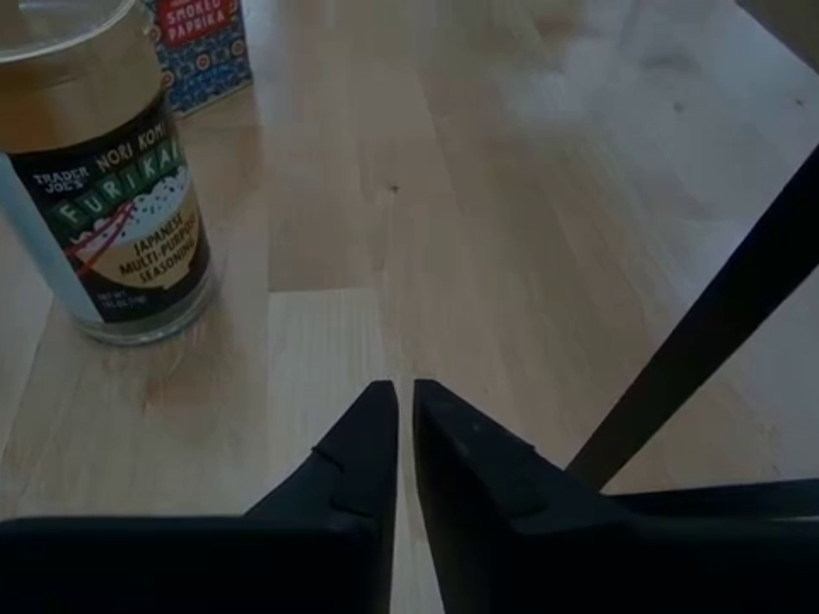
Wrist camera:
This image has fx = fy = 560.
To get the tan-lidded jar out of the picture by the shortest sideways route, do I slide it left or right?
Options: right | left
left

Which way does the tan-lidded jar travel if it's shoved inward, toward the photo's middle, left or right?
Options: right | left
right

